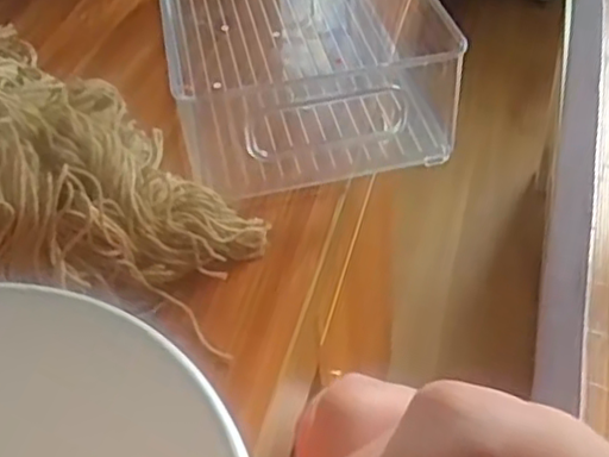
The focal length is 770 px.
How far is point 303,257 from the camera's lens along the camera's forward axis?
1.292 feet

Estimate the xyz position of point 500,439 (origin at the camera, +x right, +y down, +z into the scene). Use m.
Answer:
(0.038, 0.041, 0.151)

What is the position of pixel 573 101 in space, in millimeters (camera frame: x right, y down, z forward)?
(353, -166, 991)

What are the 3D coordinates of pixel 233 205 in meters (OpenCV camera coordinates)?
(-0.038, -0.013, 0.411)

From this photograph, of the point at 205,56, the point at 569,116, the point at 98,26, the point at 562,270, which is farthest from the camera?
the point at 569,116

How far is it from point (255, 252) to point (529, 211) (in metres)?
1.17

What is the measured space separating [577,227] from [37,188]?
0.66 meters

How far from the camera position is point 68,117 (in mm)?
354

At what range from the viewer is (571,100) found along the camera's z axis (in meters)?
0.99

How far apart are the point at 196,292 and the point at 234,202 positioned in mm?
62

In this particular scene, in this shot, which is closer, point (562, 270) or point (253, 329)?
point (253, 329)

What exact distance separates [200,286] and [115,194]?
59 millimetres

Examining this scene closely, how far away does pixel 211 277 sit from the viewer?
37.3 cm

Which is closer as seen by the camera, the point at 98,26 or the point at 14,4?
the point at 98,26

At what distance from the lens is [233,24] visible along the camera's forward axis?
533 mm

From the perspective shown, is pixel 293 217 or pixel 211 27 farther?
pixel 211 27

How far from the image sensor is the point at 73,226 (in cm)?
34.8

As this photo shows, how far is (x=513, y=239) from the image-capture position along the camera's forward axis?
1.49 metres

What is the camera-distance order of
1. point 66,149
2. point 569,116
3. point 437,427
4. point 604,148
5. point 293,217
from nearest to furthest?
point 437,427
point 66,149
point 293,217
point 604,148
point 569,116

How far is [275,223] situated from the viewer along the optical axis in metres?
0.40

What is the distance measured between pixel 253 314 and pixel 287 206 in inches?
2.76

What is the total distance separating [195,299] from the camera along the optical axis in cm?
36.9
